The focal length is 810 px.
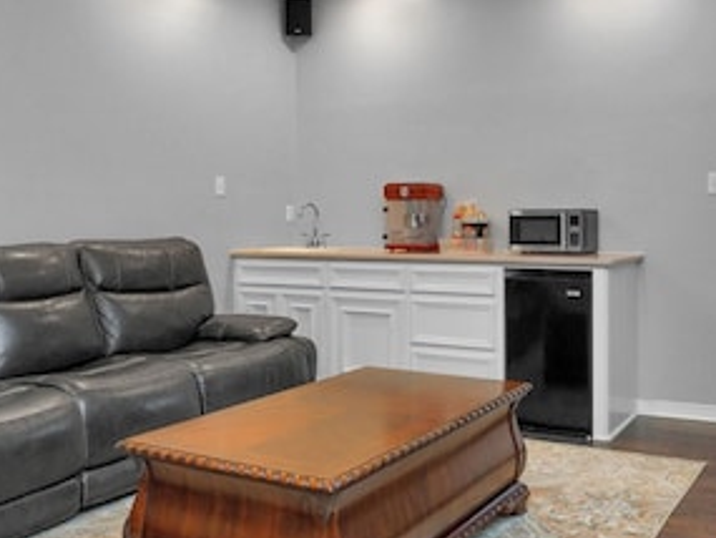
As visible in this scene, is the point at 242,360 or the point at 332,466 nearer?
the point at 332,466

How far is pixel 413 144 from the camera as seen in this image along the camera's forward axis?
5143 mm

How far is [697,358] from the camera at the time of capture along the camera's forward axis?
4222 millimetres

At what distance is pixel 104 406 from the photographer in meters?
3.17

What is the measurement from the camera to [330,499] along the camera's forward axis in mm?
2040

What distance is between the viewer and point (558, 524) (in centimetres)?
290

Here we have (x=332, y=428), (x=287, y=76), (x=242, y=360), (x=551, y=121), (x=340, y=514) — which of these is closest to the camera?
(x=340, y=514)

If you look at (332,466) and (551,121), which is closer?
(332,466)

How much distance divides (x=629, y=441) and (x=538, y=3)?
254cm

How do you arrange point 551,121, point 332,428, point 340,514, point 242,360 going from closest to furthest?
1. point 340,514
2. point 332,428
3. point 242,360
4. point 551,121

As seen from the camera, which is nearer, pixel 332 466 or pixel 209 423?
pixel 332 466

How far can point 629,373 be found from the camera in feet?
14.1

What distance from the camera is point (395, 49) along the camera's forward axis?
17.0 feet

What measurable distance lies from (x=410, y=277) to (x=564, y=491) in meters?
1.62

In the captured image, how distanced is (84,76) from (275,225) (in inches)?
64.0

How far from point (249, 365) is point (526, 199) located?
1.99 m

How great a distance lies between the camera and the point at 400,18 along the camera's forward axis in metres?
5.14

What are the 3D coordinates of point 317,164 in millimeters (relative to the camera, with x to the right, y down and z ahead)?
(-251, -716, 5554)

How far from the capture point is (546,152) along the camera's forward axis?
15.3ft

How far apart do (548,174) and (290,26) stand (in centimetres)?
206

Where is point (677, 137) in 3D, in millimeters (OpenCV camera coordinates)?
(1759, -725, 4219)

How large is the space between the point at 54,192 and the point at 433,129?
7.21 feet

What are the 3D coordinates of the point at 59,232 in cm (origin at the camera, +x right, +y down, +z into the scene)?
(-144, -19, 421)
